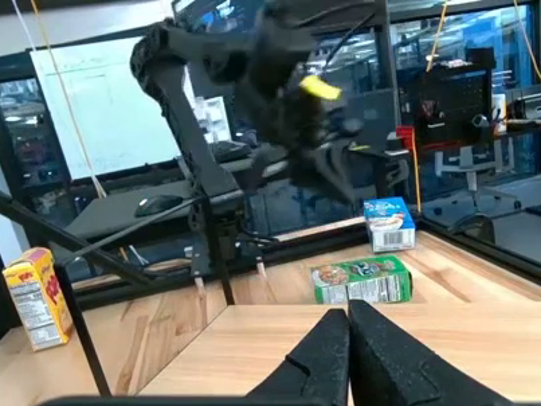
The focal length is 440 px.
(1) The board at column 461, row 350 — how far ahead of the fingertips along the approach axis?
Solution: roughly 0.211 m
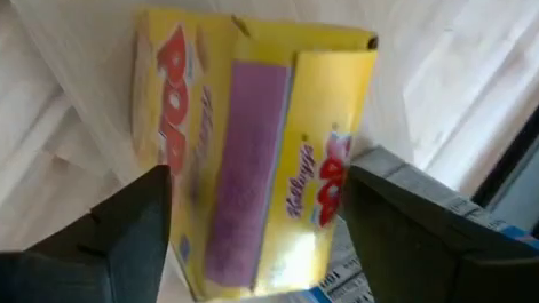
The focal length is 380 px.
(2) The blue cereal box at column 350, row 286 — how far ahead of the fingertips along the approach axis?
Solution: roughly 0.039 m
